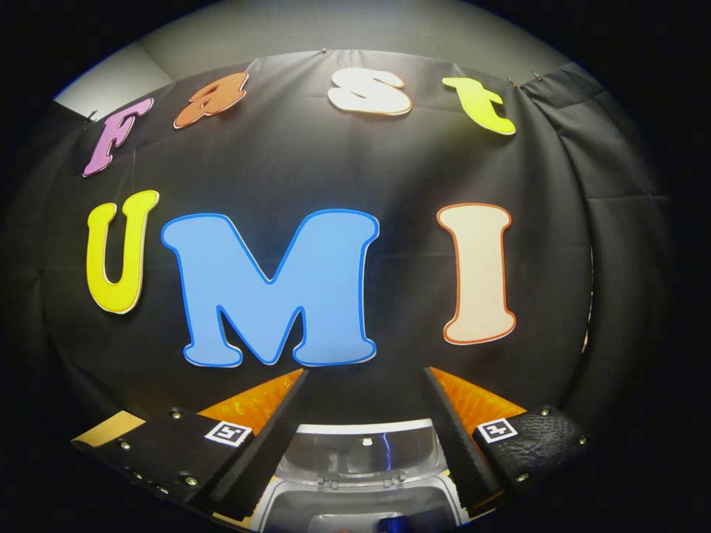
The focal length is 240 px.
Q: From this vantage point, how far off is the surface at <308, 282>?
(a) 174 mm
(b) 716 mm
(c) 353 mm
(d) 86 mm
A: (c) 353 mm
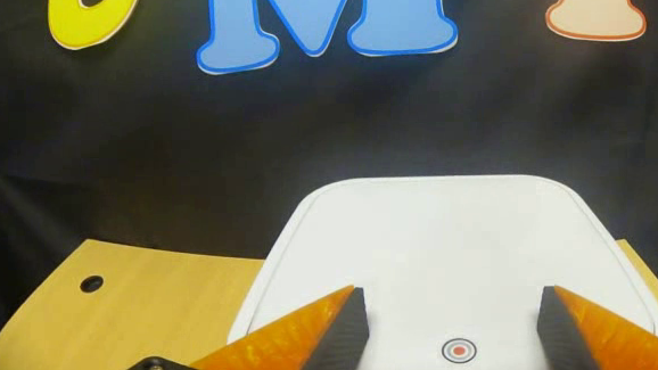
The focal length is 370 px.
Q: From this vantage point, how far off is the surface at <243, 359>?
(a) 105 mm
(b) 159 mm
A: (a) 105 mm
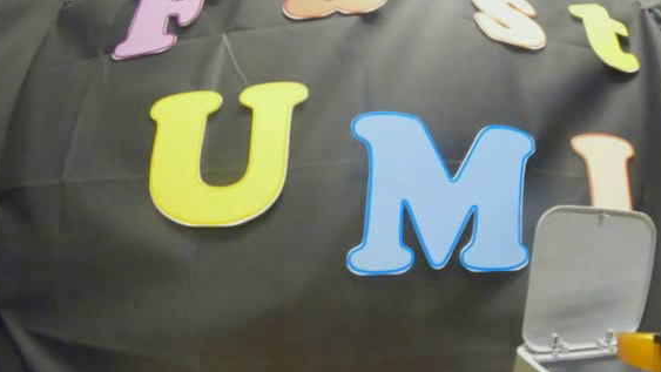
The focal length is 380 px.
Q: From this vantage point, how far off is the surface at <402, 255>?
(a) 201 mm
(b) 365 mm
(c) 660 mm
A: (c) 660 mm
